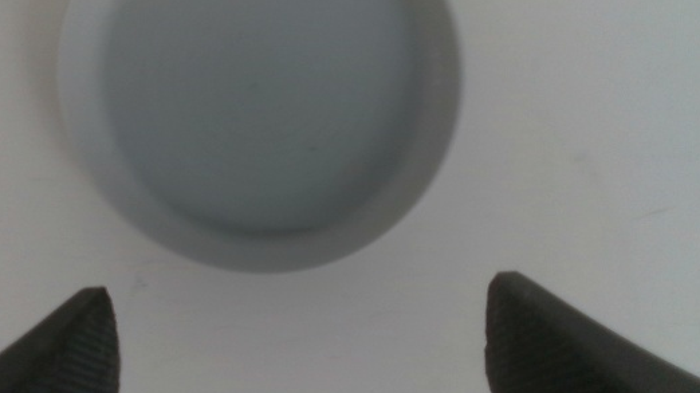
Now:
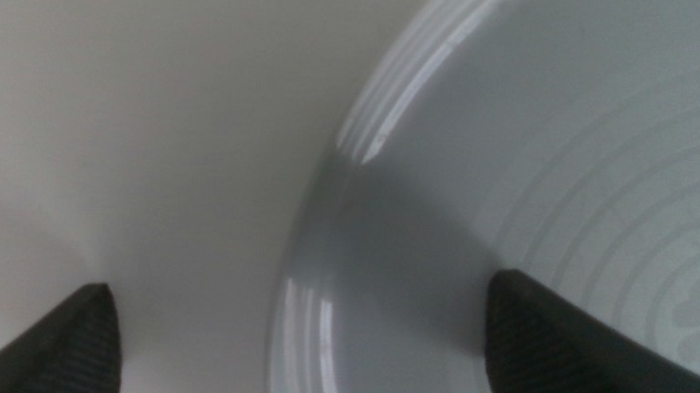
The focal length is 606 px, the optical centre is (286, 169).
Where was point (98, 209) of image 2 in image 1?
[4, 37]
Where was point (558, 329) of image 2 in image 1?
on the gripper
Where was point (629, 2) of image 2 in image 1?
out of view
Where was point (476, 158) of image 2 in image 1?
[148, 26]
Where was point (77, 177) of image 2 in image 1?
out of view
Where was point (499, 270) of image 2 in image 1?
on the gripper
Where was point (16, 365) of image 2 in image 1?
on the gripper
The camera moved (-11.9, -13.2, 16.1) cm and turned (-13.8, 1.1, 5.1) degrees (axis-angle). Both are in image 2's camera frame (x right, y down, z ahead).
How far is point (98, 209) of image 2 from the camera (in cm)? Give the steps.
Match in image 1: (4, 37)
Lens distortion: small
Without the rotation = (4, 37) rotated by (13.8, -1.1, -5.1) degrees = (-53, -100)
Shift in y = -100 - 209 = -309 px
Pixels from centre = -100 - 169 = -269 px
Depth = (focal length × move down - pixels from centre × move ahead) / shift = (606 × (-13.2) - (-269) × 16.1) / (-309) = (-7999.2 - (-4330.9)) / (-309) = -3668.3 / (-309) = 11.9 cm
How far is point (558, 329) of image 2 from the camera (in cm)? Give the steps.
Match in image 1: it moves with the camera, so can't triangulate
Depth ≈ 9.2 cm
